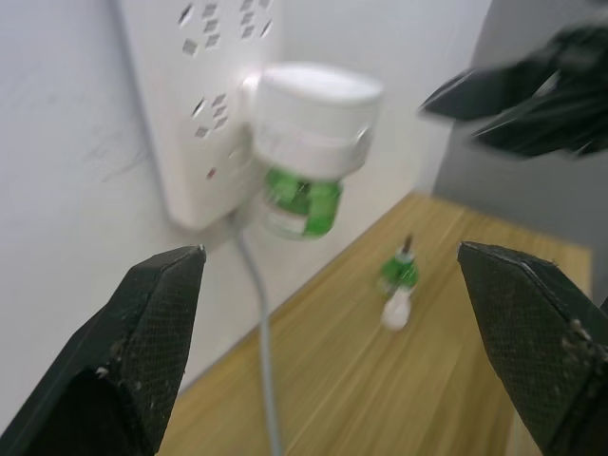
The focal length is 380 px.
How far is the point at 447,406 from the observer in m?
0.32

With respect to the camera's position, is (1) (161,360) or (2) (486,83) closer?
(1) (161,360)

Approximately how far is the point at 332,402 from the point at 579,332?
0.28m

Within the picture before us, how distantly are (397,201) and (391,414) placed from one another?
0.34 meters

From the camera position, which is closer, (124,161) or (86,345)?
(86,345)

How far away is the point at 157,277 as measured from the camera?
0.07 meters

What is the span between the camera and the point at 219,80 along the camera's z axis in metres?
0.18

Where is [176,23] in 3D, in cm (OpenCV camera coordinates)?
(-5.1, -8.4, 15.6)

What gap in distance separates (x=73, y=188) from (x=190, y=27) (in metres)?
0.09

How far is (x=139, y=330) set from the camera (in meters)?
0.06

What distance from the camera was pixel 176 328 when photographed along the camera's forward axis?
0.263ft

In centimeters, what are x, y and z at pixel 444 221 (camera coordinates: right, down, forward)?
(22.3, -0.7, 58.2)

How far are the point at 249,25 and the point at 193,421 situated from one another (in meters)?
0.28

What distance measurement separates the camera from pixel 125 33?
158 mm

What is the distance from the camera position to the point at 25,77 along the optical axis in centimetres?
14.5

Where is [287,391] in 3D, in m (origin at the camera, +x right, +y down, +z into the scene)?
(-0.011, 0.139, 0.316)

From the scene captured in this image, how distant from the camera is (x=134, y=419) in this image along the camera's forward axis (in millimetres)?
63

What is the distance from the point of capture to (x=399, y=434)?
29.3 cm

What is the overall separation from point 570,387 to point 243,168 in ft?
0.61

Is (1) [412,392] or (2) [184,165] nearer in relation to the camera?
(2) [184,165]

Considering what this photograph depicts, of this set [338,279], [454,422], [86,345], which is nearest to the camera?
[86,345]

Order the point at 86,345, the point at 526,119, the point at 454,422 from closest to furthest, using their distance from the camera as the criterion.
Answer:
the point at 86,345, the point at 526,119, the point at 454,422

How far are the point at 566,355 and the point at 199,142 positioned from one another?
17.2 cm
